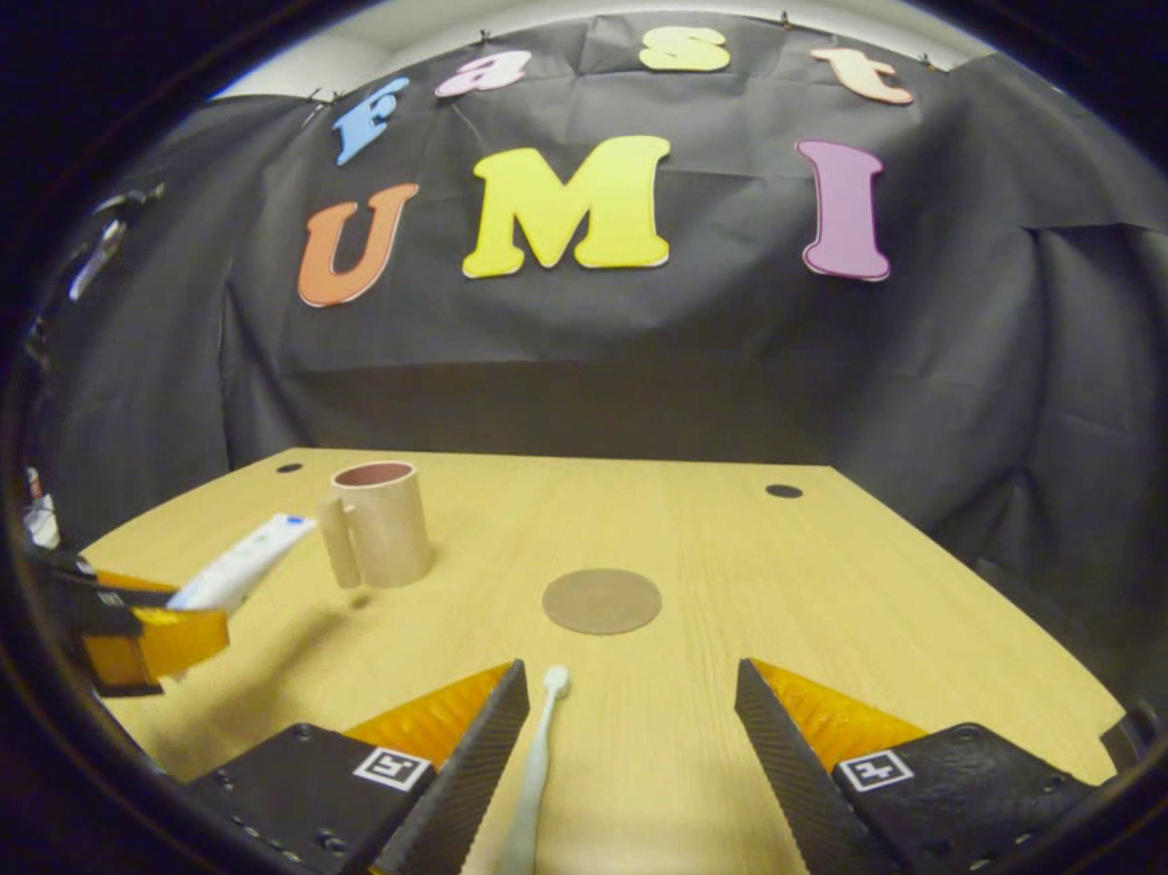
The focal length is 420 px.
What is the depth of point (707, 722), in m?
0.209
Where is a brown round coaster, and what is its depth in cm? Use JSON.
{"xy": [599, 601], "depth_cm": 33.5}
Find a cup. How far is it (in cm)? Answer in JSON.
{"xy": [378, 524], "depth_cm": 29.6}
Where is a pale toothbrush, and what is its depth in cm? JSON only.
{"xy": [528, 785], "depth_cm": 15.0}
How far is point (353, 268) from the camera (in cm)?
61.5
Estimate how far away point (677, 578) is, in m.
0.375
